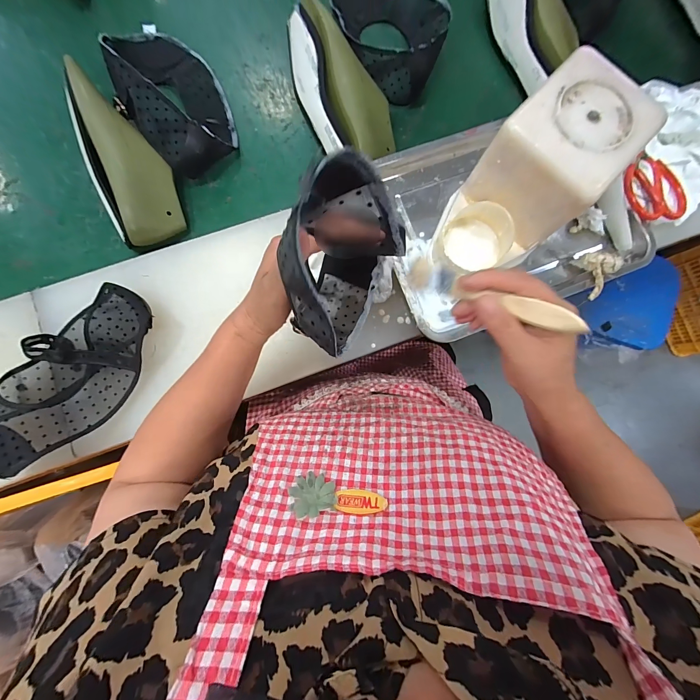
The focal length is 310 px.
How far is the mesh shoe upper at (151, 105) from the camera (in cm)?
50.0
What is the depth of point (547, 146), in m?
0.325
